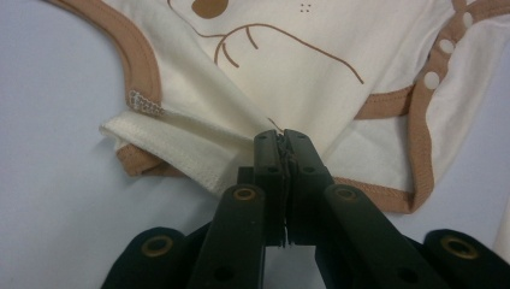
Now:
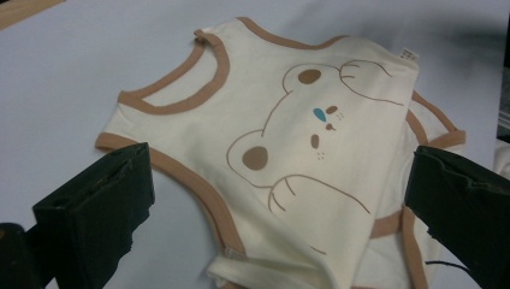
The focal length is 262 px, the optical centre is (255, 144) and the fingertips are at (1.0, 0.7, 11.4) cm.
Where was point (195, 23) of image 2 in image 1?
out of view
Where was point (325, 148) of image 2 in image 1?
[313, 1]
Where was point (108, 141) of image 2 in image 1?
out of view
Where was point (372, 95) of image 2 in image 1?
out of view
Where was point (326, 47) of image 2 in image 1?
out of view
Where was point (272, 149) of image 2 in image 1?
out of view
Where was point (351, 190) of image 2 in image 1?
[342, 53]
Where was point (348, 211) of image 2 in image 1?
[331, 76]
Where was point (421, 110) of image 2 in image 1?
out of view
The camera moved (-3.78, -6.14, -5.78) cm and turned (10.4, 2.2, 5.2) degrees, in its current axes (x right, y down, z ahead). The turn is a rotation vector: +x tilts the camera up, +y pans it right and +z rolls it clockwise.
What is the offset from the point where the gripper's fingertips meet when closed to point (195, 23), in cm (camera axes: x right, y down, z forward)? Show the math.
In image 1: out of view, so can't triangulate
Depth ≈ 31.6 cm
Right of the camera = (x − centre x) × depth ÷ focal length = (195 − 255) × 31.6 ÷ 262 = -7.2 cm
Down from the camera = (y − centre y) × depth ÷ focal length = (23 − 144) × 31.6 ÷ 262 = -14.6 cm
Offset = (right, down, depth) − fingertips = (-7.2, -14.6, 31.6) − (1.0, 0.7, 11.4) = (-8.2, -15.3, 20.2) cm
Would the fingertips close on that exact spot? no
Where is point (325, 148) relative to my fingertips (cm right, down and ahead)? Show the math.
In image 1: (313, 1)
Lens distortion: small
Without the rotation = (313, 1) rotated by (-10.4, -2.2, -5.2) degrees = (288, 55)
Shift in y = 55 − 148 = -93 px
Pixels from centre = 55 − 144 = -89 px
Depth = (focal length × move down − pixels from centre × move ahead) ÷ shift = (262 × (-6.14) − (-89) × (-5.78)) ÷ (-93) = (-1608.68 − 514.42) ÷ (-93) = -2123.1 ÷ (-93) = 22.8 cm
Right of the camera = (x − centre x) × depth ÷ focal length = (325 − 255) × 22.8 ÷ 262 = 6.1 cm
Down from the camera = (y − centre y) × depth ÷ focal length = (148 − 144) × 22.8 ÷ 262 = 0.3 cm
Offset = (right, down, depth) − fingertips = (6.1, 0.3, 22.8) − (1.0, 0.7, 11.4) = (5.1, -0.4, 11.4) cm
Would the fingertips close on that exact spot? no
